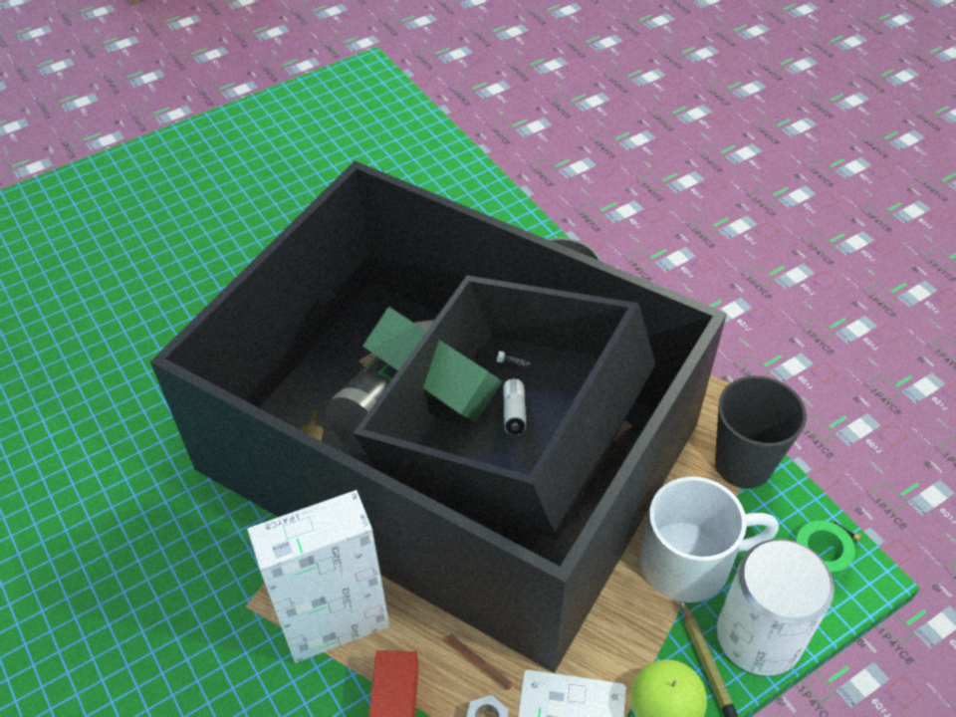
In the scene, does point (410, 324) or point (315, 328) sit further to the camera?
point (315, 328)

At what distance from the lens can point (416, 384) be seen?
0.91 metres

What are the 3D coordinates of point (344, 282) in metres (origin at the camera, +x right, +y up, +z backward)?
(-0.143, 0.081, -1.108)

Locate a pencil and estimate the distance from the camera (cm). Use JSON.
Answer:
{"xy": [709, 664], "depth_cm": 87.7}

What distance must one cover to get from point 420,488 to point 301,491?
0.364ft

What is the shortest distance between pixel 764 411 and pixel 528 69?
202.1cm

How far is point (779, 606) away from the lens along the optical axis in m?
0.80

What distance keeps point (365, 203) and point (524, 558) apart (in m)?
0.46

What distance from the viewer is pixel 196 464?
100.2cm

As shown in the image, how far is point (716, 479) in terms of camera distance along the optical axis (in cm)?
100.3

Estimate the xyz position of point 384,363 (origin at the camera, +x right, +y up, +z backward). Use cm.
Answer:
(-8.6, -0.5, -96.4)

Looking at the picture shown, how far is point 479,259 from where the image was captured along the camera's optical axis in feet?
3.38

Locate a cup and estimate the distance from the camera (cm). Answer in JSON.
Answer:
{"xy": [758, 421], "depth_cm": 100.2}

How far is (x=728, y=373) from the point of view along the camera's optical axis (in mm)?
2164

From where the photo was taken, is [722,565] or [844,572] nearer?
[722,565]

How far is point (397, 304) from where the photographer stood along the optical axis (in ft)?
3.76

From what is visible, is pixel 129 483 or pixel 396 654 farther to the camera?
pixel 129 483

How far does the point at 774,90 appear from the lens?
2756mm

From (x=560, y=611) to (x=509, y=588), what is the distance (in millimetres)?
45
